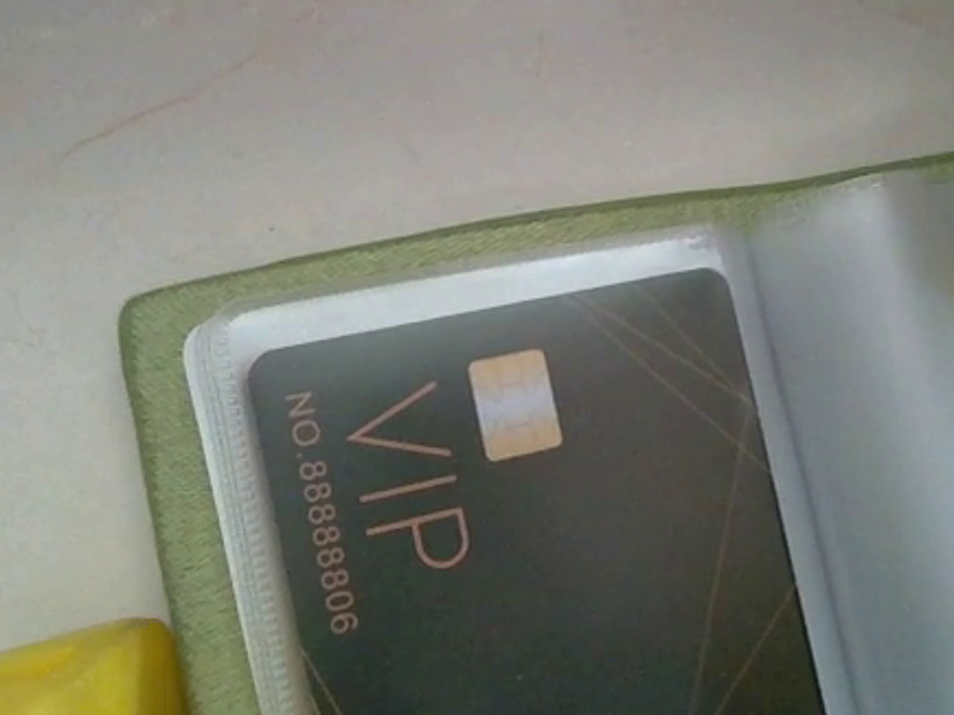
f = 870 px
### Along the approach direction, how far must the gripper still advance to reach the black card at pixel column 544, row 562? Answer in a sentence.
For the fingertips to be even with the black card at pixel column 544, row 562, the arm must advance 8 mm.

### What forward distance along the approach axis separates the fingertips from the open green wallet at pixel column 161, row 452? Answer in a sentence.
The approach depth from the fingertips to the open green wallet at pixel column 161, row 452 is about 13 mm.

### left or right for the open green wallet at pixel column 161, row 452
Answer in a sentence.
Relative to the gripper, the open green wallet at pixel column 161, row 452 is on the left.

